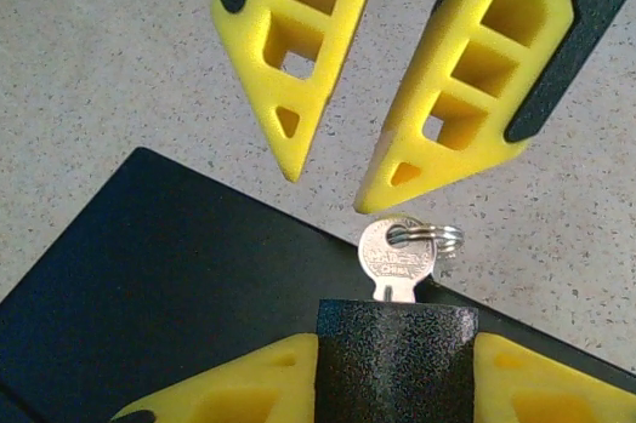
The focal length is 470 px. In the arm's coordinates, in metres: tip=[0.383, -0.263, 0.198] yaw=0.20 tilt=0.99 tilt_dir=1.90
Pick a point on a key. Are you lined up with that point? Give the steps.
Key: at (397, 255)
Where the gripper would land, going straight down: (393, 366)
Offset right in the image ≈ 0.001 m
Offset up in the image ≈ 0.022 m
Image right, in the arm's axes = (cos(yaw), sin(yaw)) = (cos(0.20), sin(0.20)) = (0.980, 0.199)
Image up, in the arm's axes = (-sin(yaw), cos(yaw)) = (-0.199, 0.980)
Move = offset right × image right + offset up × image up = 0.001 × (0.980, 0.199) + 0.022 × (-0.199, 0.980) = (-0.003, 0.022) m
New position = tip + move = (0.383, -0.263) + (-0.003, 0.022) = (0.380, -0.241) m
Length of the move = √((-0.003)² + 0.022²) = 0.022 m
Lined up (within 0.02 m)? 0.022 ≥ 0.02, so no
